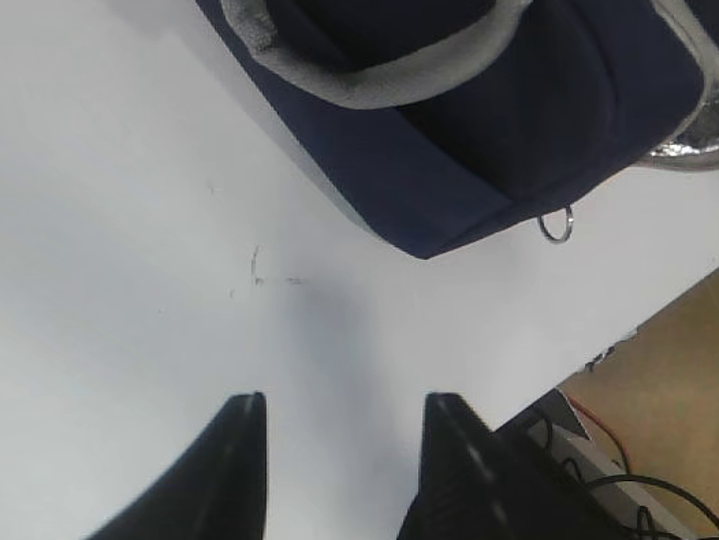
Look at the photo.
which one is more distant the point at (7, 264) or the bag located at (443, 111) point at (7, 264)
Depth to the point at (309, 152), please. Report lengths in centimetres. 35.6
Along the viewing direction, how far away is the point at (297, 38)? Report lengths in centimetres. 25.3
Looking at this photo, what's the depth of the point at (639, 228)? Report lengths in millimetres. 430
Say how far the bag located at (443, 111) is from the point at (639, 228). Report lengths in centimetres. 22.3
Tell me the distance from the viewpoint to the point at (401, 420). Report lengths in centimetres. 38.9
